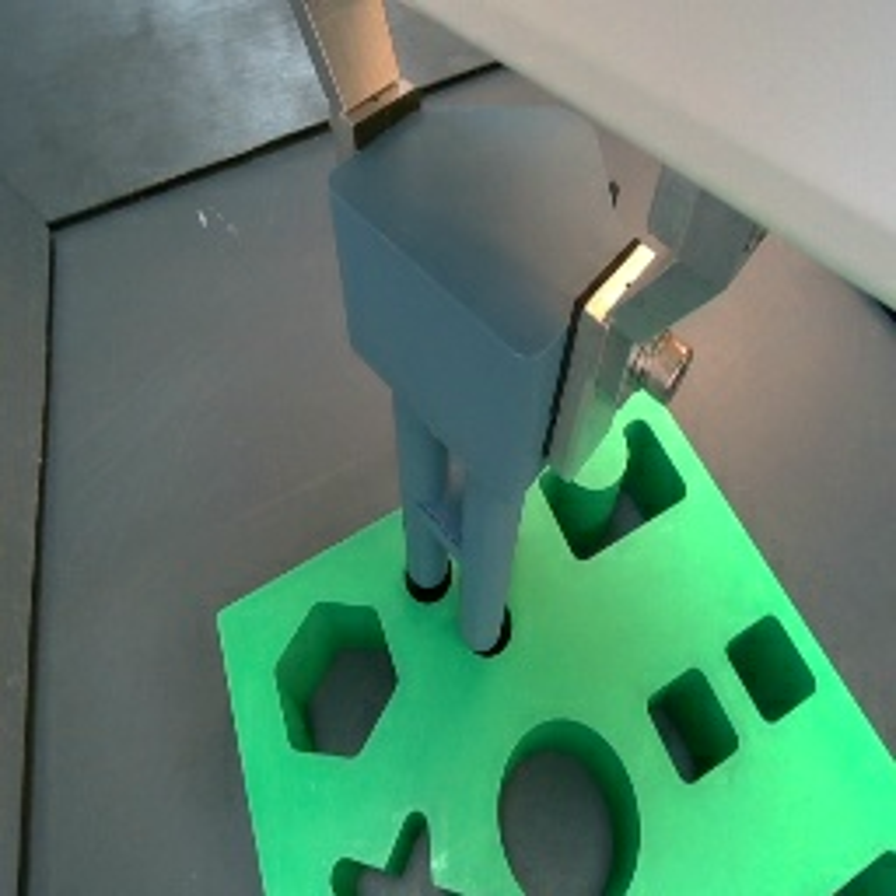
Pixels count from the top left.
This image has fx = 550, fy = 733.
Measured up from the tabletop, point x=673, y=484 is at 4.1cm.
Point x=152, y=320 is 0.0cm above the tabletop.
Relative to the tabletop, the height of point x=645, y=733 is 4.9cm.
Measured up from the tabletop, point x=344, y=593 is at 4.9cm.
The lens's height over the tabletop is 27.9cm.
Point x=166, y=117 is 3.0cm above the tabletop.
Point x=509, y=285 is 18.5cm above the tabletop.
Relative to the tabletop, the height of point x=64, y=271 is 0.0cm.
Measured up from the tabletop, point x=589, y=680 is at 4.9cm.
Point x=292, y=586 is 4.9cm above the tabletop.
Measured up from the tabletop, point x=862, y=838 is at 5.0cm.
